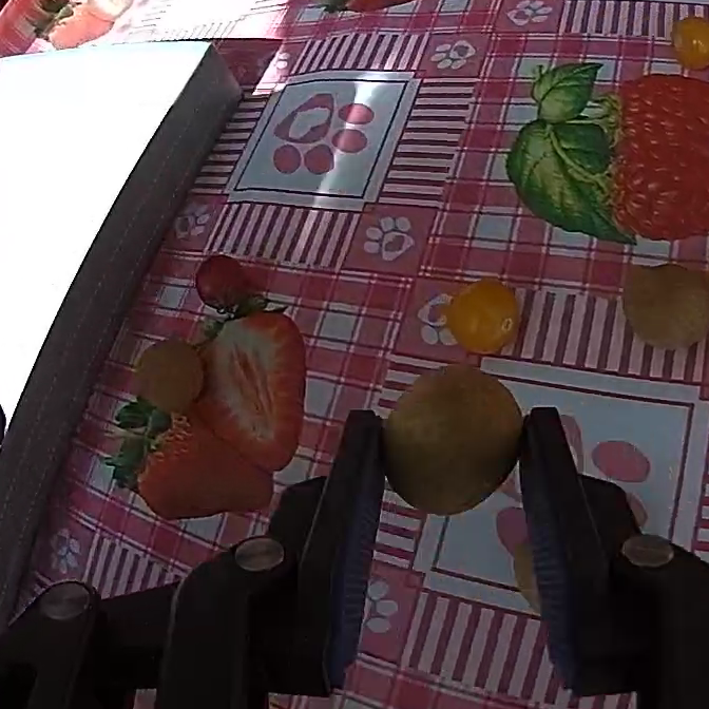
- Could you figure out which of the checked strawberry tablecloth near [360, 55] and the smaller brown fruit is farther away?
= checked strawberry tablecloth
- need width of the brown kiwi
Measure in cm. Leave out the unit.
= 2.8
